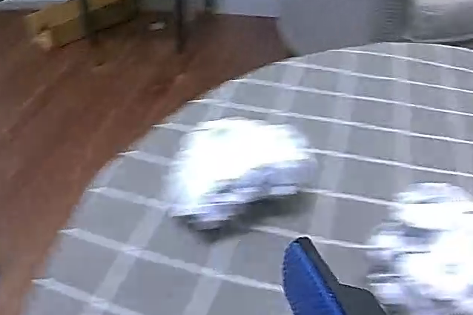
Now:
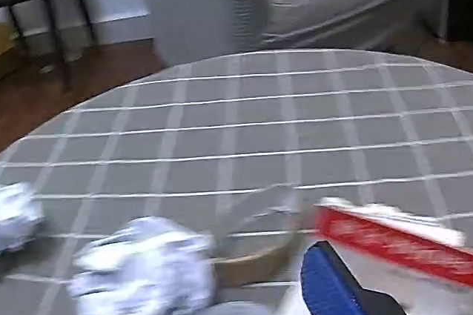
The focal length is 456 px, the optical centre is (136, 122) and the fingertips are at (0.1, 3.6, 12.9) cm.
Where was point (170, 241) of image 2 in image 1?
[469, 211]
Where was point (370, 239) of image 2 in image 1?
out of view
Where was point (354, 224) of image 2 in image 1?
out of view
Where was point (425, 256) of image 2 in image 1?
out of view
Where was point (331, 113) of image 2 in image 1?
out of view
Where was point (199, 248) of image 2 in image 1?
out of view
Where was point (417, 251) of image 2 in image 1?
out of view
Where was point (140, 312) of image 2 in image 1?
[460, 278]
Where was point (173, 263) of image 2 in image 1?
out of view
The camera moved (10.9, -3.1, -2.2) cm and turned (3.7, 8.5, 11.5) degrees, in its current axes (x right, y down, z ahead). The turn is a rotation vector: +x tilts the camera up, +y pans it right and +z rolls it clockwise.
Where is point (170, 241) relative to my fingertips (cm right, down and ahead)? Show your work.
Same point in image 1: (469, 211)
Lens distortion: too large to triangulate
Estimated depth ≈ 19.2 cm
Right of the camera ≈ 1.5 cm
Down from the camera ≈ 5.2 cm
Offset = (right, down, depth) − fingertips = (1.5, 5.2, 19.2) − (0.1, 3.6, 12.9) = (1.4, 1.6, 6.3) cm
Between the fingers? no
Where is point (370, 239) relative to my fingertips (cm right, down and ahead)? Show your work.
Same point in image 1: out of view, so can't triangulate
Estimated depth ≈ 14.9 cm
Right of the camera ≈ 8.7 cm
Down from the camera ≈ 4.4 cm
Offset = (right, down, depth) − fingertips = (8.7, 4.4, 14.9) − (0.1, 3.6, 12.9) = (8.6, 0.8, 2.0) cm
Between the fingers? no
